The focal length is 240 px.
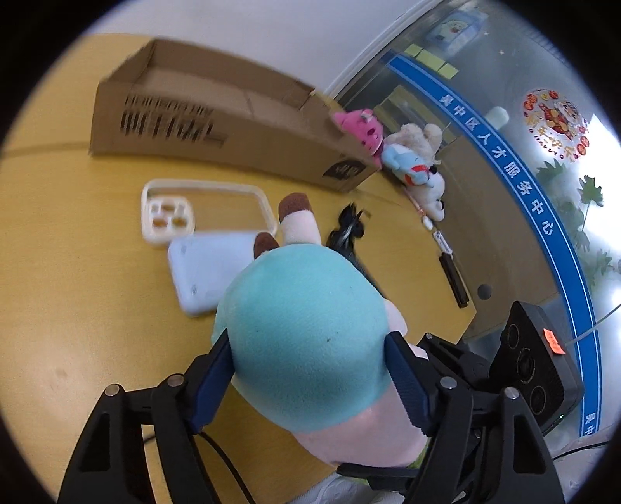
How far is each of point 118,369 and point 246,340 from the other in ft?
0.36

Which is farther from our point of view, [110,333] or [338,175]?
[338,175]

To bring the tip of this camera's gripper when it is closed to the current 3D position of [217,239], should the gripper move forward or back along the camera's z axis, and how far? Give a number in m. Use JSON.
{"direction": "forward", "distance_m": 0.061}

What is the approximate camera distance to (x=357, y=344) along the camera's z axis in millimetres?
95

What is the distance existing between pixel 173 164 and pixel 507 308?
0.94 m

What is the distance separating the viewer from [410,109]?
2.615ft

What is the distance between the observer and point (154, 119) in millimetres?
167

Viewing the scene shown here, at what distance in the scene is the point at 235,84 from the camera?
0.41 m

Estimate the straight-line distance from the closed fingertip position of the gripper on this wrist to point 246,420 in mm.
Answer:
98

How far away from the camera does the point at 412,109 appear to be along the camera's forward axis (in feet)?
2.60

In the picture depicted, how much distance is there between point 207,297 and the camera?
16.6 centimetres

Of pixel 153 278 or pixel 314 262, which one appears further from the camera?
pixel 153 278

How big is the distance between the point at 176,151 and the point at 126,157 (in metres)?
0.06

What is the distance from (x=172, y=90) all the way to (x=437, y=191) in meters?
0.75

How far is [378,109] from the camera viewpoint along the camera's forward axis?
0.91 metres

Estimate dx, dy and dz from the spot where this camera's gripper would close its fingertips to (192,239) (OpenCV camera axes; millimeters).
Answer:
(-97, -57, 48)

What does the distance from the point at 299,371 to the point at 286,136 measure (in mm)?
265

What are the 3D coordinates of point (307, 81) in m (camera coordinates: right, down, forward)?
(-0.019, -0.861, 0.873)

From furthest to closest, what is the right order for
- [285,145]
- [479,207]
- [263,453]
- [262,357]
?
[479,207] → [285,145] → [263,453] → [262,357]

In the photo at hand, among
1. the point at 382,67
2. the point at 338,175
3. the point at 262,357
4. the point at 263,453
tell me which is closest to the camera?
the point at 262,357

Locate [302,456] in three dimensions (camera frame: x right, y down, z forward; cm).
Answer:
(-0.8, 16.0, 15.6)

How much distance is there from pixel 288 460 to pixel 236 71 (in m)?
0.66

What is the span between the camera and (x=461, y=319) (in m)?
0.52

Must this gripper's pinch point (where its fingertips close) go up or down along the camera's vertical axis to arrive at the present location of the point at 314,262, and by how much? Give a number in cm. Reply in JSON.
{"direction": "up", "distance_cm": 3.7}

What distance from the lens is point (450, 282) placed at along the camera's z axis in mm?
576

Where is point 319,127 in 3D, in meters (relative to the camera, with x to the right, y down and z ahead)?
(0.017, -0.310, 0.472)

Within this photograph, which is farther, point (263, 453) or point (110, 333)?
point (263, 453)
